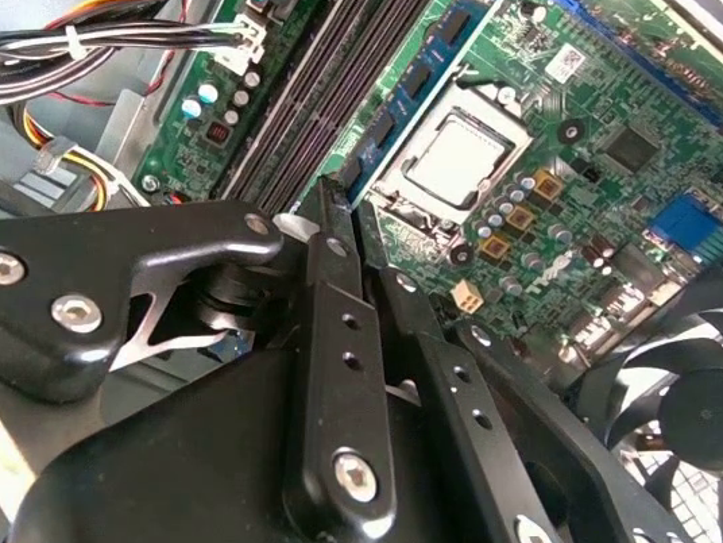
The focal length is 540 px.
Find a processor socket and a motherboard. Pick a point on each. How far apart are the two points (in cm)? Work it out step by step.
Processor socket: at (461, 154), depth ≈ 23.3 cm
Motherboard: at (596, 108), depth ≈ 22.8 cm
Offset in the image plane ≈ 6.0 cm
Depth offset = 23.3 - 22.8 = 0.5 cm
Distance = √(offset in the image plane² + depth offset²) = √(6.0² + 0.5²) = 6.0 cm
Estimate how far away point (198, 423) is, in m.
0.071
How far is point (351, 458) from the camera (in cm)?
6.8
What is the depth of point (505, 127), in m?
0.227
